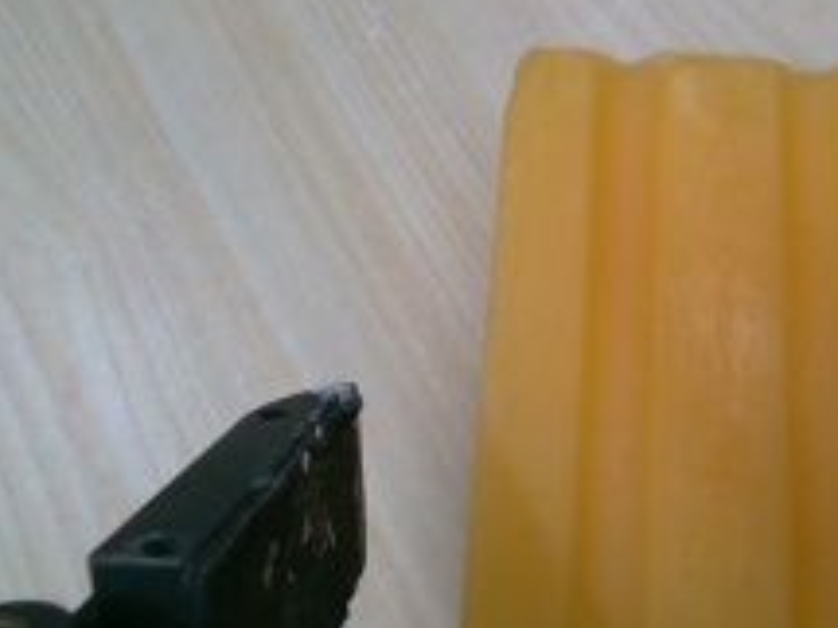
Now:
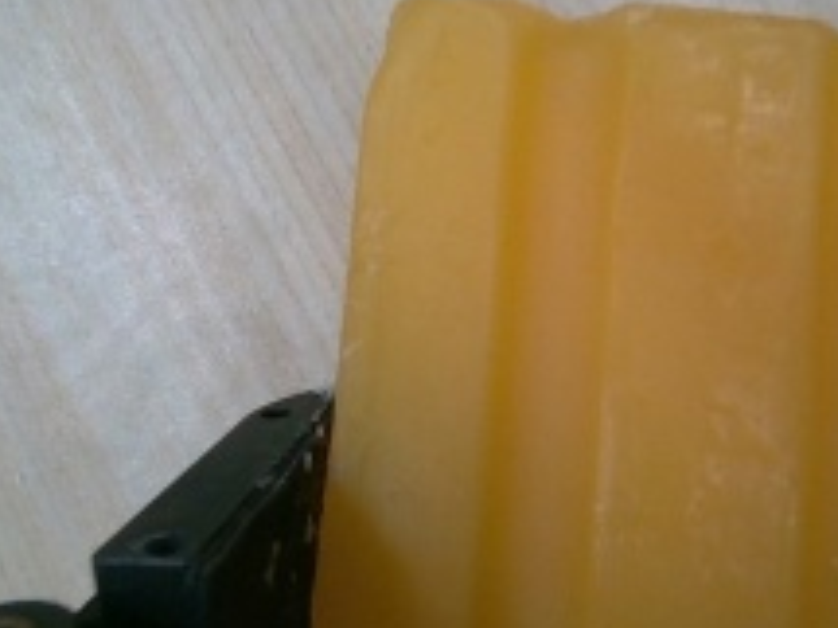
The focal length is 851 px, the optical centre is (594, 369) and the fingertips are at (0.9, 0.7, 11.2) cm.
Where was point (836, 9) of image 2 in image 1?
[785, 58]
